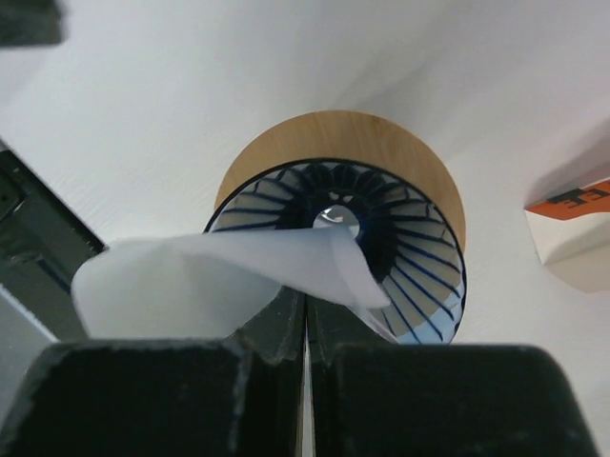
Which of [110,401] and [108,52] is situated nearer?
[110,401]

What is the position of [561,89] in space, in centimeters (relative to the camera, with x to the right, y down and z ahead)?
(18.2, -10.2, 26.6)

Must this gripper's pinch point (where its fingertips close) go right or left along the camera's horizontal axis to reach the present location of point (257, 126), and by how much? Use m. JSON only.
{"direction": "left", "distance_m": 0.040}

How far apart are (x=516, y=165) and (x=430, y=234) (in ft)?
0.630

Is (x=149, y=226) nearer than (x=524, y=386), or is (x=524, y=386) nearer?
(x=524, y=386)

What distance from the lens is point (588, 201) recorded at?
0.263m

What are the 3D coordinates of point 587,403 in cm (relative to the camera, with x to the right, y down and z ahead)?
(26.9, 16.7, 35.6)

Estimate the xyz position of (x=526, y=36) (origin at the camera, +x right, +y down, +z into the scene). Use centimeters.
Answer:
(15.2, -13.6, 25.7)

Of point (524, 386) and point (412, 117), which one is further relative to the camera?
point (412, 117)

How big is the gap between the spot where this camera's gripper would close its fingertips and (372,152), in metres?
0.057

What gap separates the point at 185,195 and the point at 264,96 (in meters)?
0.112

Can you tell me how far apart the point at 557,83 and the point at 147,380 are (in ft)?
1.066

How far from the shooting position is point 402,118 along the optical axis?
11.26 inches

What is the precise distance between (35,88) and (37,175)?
7.8 cm

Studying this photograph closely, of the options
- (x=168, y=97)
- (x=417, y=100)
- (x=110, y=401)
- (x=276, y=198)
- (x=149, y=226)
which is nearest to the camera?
(x=110, y=401)

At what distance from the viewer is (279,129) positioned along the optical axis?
162 millimetres

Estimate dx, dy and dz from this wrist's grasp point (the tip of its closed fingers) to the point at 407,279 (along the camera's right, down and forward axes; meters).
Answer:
(0.041, 0.003, 0.001)

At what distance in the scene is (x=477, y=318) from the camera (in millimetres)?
338

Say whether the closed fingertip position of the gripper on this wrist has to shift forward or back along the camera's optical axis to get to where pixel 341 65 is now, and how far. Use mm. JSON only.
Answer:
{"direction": "forward", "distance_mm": 128}

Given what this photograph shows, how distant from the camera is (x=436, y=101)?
279mm

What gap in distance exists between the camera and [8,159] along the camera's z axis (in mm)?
338

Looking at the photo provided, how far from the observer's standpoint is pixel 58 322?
0.396m

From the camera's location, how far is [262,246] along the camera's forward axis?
0.136 meters

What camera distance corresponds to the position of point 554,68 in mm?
262

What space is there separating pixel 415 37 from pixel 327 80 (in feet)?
0.226

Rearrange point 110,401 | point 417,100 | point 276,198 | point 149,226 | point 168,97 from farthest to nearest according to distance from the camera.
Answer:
point 149,226 > point 168,97 > point 417,100 > point 276,198 > point 110,401

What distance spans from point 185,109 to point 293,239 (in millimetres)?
215
